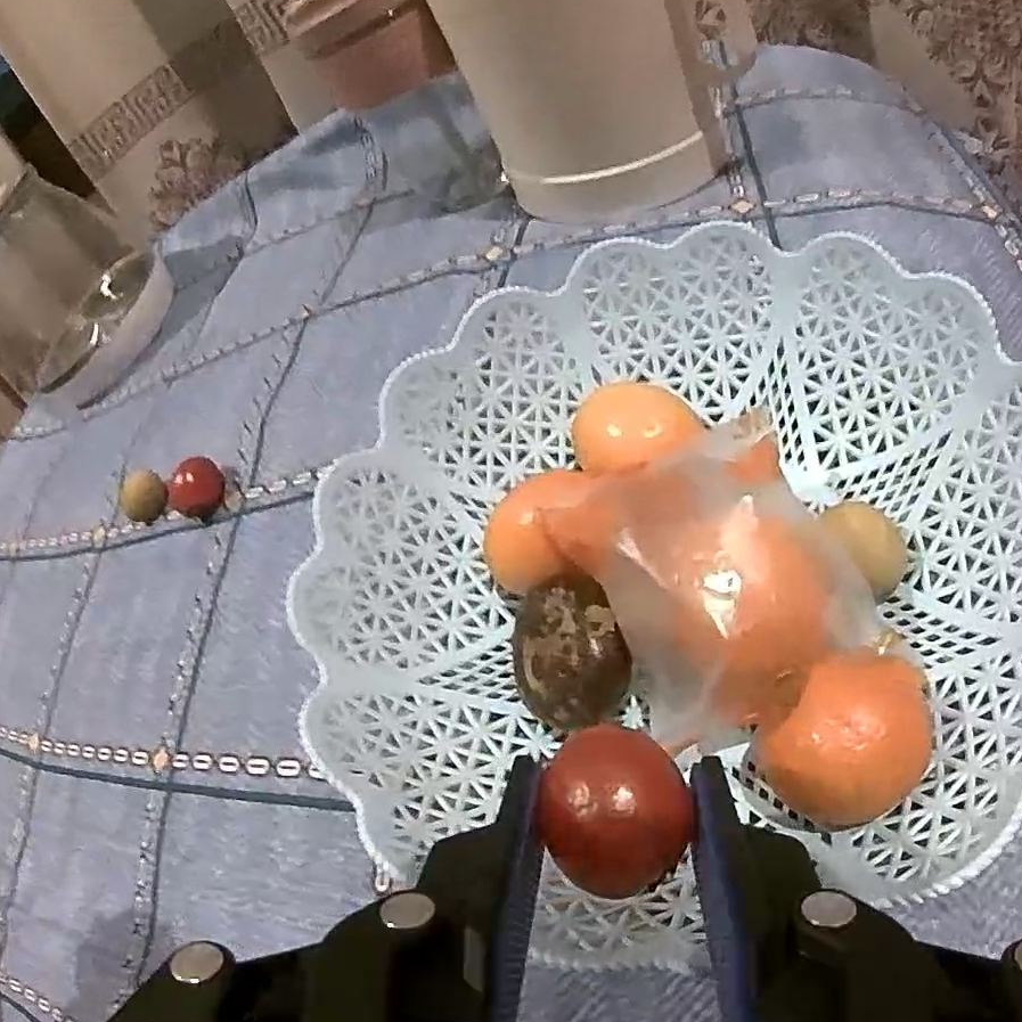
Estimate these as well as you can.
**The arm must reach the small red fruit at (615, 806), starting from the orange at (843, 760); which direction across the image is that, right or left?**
left

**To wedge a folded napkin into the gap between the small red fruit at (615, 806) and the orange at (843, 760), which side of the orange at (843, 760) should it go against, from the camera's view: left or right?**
left

